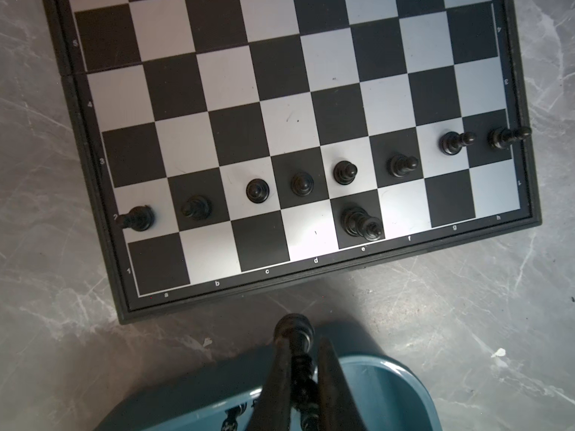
Measured from the camera, point x=21, y=353 is 0.21 m away.
Point x=390, y=17 is at a depth of 0.17 m.
Depth-wise, point x=572, y=382 exceeds point x=231, y=273 by 0.03 m.
The z-distance from the camera to point x=459, y=35 is 0.17 m.
The Euclidean distance from point x=21, y=353 to point x=390, y=17 measures 0.36 m.
The distance separating point x=11, y=358 and point x=231, y=273 is roughly 0.18 m.
